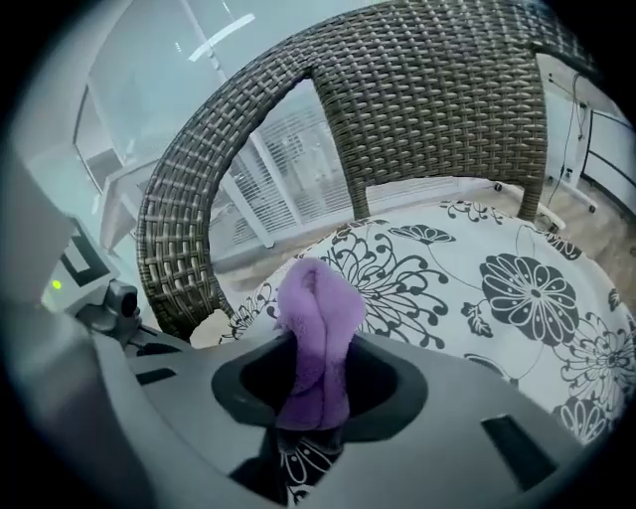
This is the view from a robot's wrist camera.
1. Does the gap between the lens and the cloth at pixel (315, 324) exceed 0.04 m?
Yep.
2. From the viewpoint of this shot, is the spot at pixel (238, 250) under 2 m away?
Yep.
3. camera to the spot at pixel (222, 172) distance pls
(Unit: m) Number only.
0.15
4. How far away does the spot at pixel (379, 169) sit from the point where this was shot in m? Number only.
0.16
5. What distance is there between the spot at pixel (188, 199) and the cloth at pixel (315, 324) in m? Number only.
0.18
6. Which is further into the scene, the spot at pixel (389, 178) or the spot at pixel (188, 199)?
spot at pixel (389, 178)
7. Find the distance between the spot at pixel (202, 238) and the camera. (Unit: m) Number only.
0.14
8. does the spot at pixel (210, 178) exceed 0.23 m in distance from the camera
Nope.
